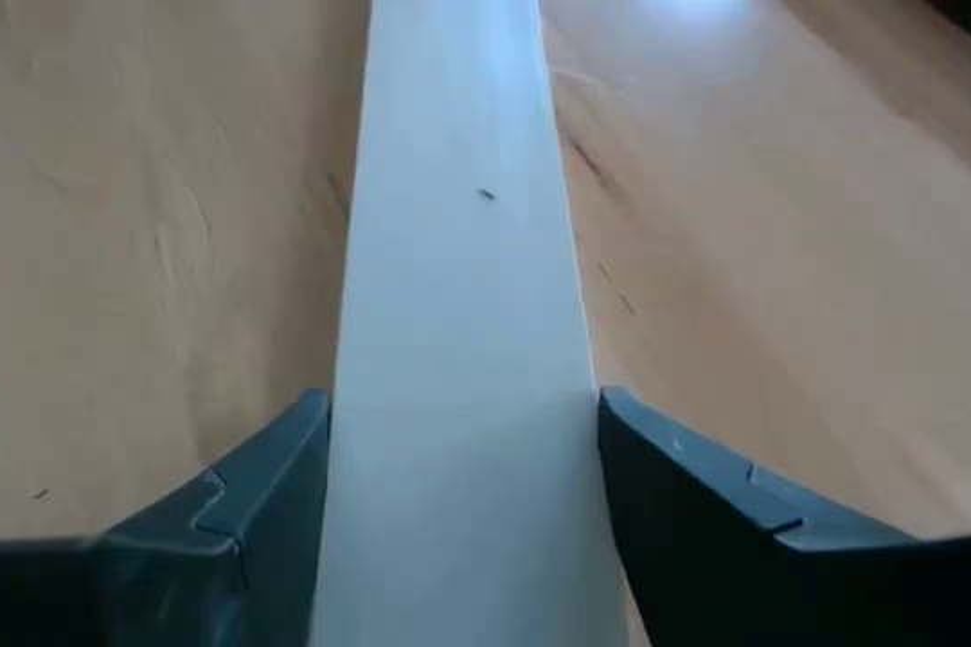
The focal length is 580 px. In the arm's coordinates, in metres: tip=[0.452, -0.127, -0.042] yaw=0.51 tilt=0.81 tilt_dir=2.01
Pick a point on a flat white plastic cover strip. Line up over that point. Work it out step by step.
Flat white plastic cover strip: pixel (459, 306)
Going straight down, the gripper lands at: (472, 424)
Offset right in the picture ≈ -0.003 m
Offset up in the picture ≈ 0.022 m
Picture right, in the arm's axes = (cos(yaw), sin(yaw)) = (cos(0.51), sin(0.51)) = (0.873, 0.488)
Picture up, in the arm's axes = (-sin(yaw), cos(yaw)) = (-0.488, 0.873)
Move = offset right × picture right + offset up × picture up = -0.003 × (0.873, 0.488) + 0.022 × (-0.488, 0.873) = (-0.013, 0.018) m
Goal = tip + move = (0.452, -0.127) + (-0.013, 0.018) = (0.439, -0.109) m
Length of the move = √((-0.013)² + 0.018²) = 0.022 m
Already lined up (within 0.02 m)? 0.022 ≥ 0.02, so no
